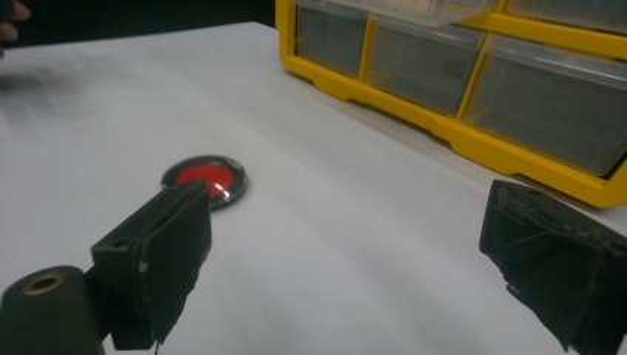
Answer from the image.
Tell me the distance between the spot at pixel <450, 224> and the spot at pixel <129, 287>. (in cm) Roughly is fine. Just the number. 22
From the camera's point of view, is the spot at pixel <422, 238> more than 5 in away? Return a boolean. true
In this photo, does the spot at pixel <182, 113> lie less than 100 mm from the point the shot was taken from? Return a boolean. false
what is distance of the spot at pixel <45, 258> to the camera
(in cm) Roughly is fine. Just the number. 19
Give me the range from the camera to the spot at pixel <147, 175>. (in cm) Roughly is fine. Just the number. 25
